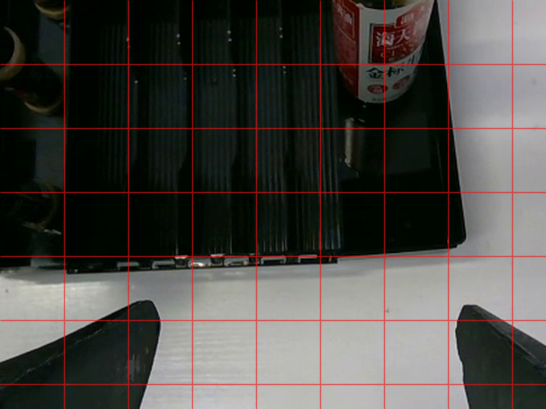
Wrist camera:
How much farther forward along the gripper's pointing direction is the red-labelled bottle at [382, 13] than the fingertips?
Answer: 21.2 centimeters
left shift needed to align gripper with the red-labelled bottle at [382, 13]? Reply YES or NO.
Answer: NO
